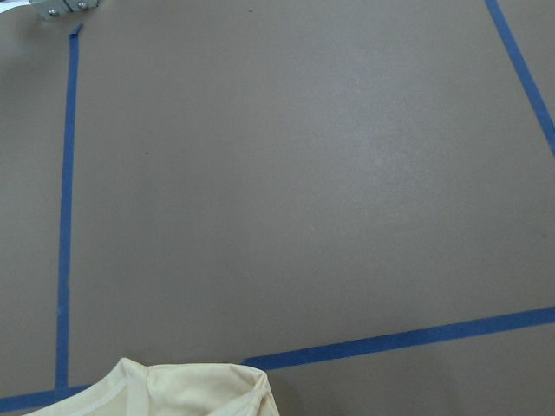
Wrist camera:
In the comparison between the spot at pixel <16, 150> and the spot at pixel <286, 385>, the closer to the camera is the spot at pixel <286, 385>.
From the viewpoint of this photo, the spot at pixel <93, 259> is thirty-three centimetres away.
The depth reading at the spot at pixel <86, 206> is thirty-four centimetres.
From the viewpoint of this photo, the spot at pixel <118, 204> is thirty-four centimetres away.
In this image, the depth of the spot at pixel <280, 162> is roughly thirty-three centimetres.
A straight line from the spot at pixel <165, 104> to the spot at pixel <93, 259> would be fifteen centimetres long.
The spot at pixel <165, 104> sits thirty-seven centimetres from the camera.
